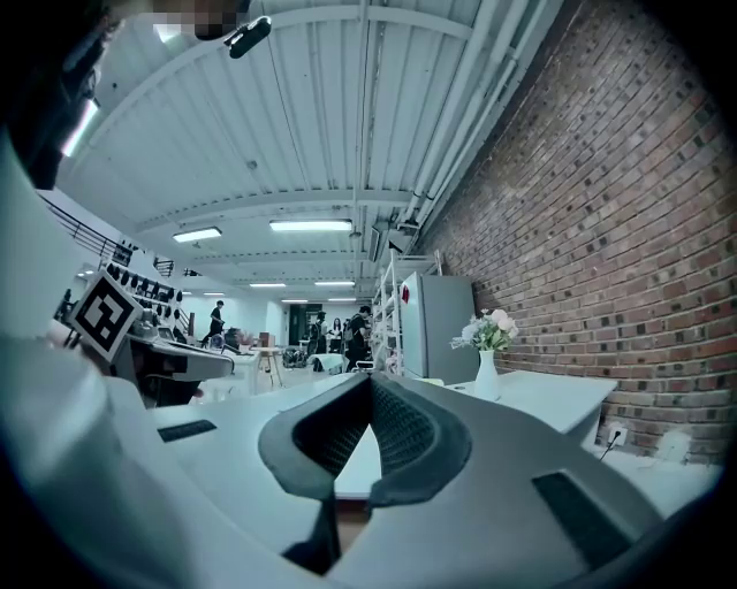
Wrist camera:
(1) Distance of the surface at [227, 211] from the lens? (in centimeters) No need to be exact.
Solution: Approximately 205 centimeters
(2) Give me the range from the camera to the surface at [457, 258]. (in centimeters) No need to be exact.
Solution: Approximately 174 centimeters
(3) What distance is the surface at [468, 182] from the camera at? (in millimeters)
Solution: Approximately 1421 millimeters
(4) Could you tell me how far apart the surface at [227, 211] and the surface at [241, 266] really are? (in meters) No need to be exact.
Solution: Approximately 2.21 meters
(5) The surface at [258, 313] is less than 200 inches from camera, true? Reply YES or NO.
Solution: YES
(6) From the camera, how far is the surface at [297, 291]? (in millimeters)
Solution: Approximately 4163 millimeters
